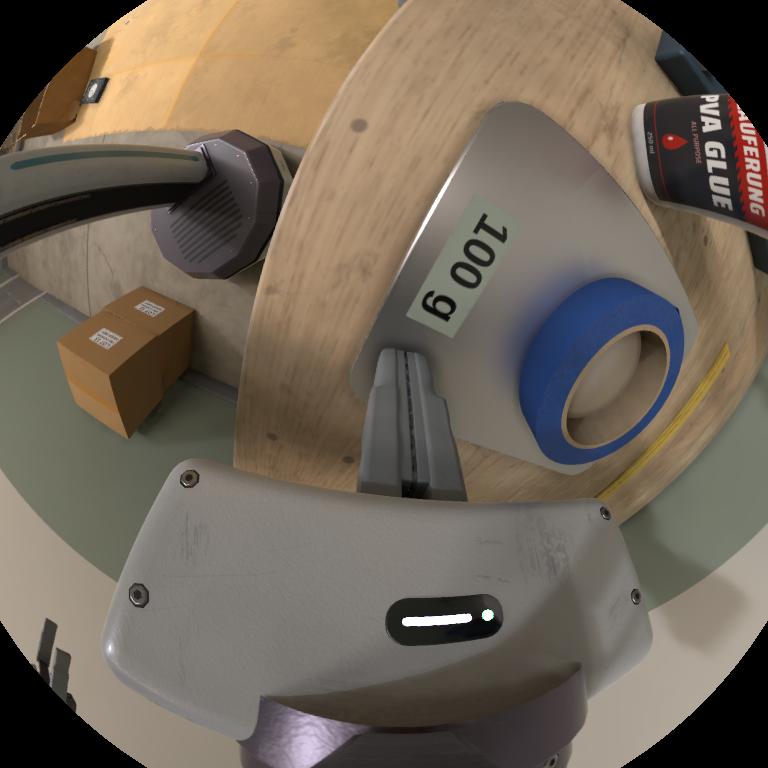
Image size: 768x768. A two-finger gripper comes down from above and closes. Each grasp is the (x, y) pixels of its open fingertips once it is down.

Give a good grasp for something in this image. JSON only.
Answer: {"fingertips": [[530, 449], [576, 405]]}

